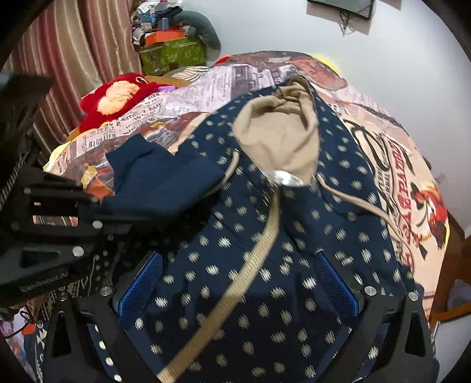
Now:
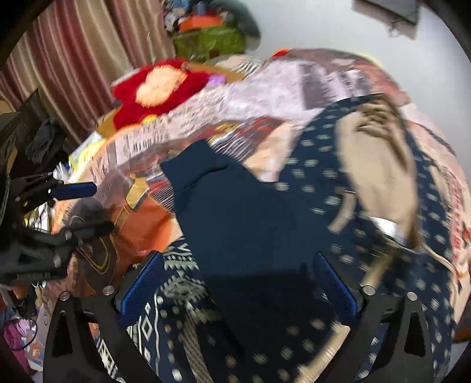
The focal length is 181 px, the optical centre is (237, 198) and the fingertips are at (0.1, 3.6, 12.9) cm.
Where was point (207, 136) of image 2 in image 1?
[144, 131]
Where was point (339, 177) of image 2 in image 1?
[227, 141]
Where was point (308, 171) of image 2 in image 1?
[206, 142]
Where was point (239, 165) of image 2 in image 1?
[164, 149]
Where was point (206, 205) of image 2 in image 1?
[135, 181]
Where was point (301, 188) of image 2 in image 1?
[197, 155]
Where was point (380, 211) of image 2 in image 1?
[272, 165]
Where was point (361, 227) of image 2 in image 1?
[248, 178]
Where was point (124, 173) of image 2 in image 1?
[80, 163]
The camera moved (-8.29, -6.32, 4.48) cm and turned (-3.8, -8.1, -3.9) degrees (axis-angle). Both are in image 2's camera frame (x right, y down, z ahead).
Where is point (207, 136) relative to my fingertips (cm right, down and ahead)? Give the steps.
Match in image 1: (144, 131)
Lens distortion: too large to triangulate
Estimated depth ≈ 27.4 cm
Right of the camera ≈ -4.8 cm
Down from the camera ≈ -10.0 cm
From the fingertips = (right, down, depth) - fingertips = (-4.8, -10.0, 27.4) - (0.1, 3.6, 12.9) = (-4.9, -13.6, 14.5) cm
Between the fingers? no
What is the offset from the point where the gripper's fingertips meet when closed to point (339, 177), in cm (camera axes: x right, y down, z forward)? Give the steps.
Match in image 1: (227, 141)
Lens distortion: too large to triangulate
Estimated depth ≈ 16.9 cm
Right of the camera ≈ 10.7 cm
Down from the camera ≈ -2.3 cm
From the fingertips = (right, down, depth) - fingertips = (10.7, -2.3, 16.9) - (0.1, 3.6, 12.9) = (10.6, -5.9, 4.0) cm
Between the fingers? no
